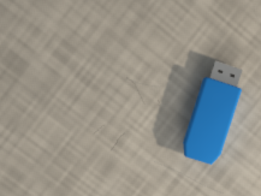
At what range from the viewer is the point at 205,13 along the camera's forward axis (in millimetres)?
213

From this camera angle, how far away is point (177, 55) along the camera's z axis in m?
0.214

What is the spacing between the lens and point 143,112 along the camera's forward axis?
0.216 m

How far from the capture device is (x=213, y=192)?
21.3 centimetres

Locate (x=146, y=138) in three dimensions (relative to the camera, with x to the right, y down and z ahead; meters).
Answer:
(0.008, 0.020, 0.216)

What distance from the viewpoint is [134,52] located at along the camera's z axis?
0.216 meters

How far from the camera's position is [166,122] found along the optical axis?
21.5 cm

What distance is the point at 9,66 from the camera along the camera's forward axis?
220mm

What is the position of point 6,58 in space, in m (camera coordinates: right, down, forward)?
(-0.058, -0.018, 0.220)

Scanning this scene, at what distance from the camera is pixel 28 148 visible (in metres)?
0.220

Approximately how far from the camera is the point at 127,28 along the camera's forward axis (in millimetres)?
216
